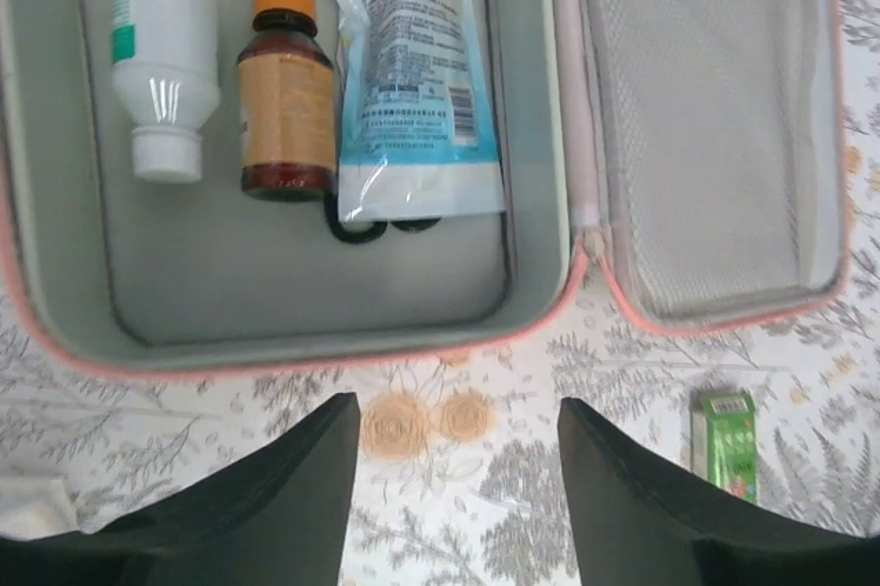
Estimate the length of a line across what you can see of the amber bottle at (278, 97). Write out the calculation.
True size ≈ 4.2 cm
Edges: (241, 99), (335, 96)
Size in the image = √((335 - 241)² + (99 - 96)²) = 94 px
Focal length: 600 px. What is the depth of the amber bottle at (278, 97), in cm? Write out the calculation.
Depth = focal length · true size / size in the image = 600 · 4.2 / 94 = 26.8 cm
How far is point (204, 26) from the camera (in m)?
0.265
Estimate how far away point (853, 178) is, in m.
0.395
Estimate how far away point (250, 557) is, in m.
0.075
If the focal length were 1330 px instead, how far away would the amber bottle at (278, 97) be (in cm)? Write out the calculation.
Depth = focal length · true size / size in the image = 1330 · 4.2 / 94 = 59.4 cm
